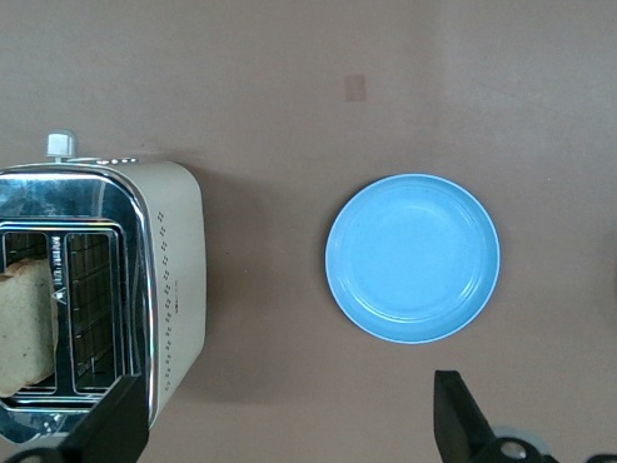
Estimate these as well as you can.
1. If the toaster seen at (115,225) and the bread slice seen at (10,332) were packed in a box in reverse order from how the photo shows them, which side would the toaster seen at (115,225) be on, left or right?
left
2. After trading the spots of the bread slice seen at (10,332) and the toaster seen at (115,225), which way would the bread slice seen at (10,332) have moved in the picture, left or right?
right
3. If you scatter-plot the objects' pixel coordinates on matplotlib's default y-up axes without inverting them, which of the bread slice seen at (10,332) or the toaster seen at (115,225) is plotted higher?
the bread slice
